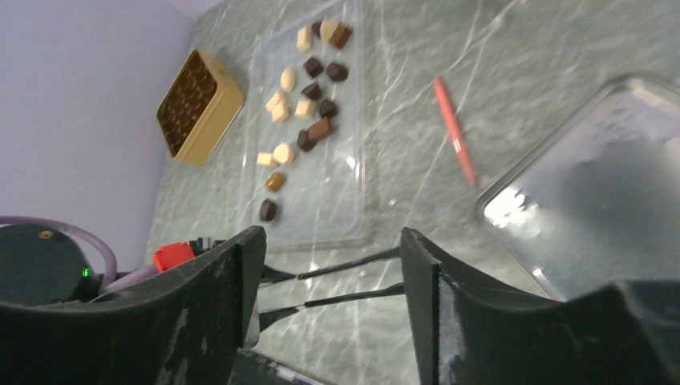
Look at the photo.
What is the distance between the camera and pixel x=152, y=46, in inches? ~32.2 in.
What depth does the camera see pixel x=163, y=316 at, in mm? ~67 mm.
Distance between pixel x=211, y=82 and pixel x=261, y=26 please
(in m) ~0.152 m.
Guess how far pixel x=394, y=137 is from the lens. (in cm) ~43.9 cm.
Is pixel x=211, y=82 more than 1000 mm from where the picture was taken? No.
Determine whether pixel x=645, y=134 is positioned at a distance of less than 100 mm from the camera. No.
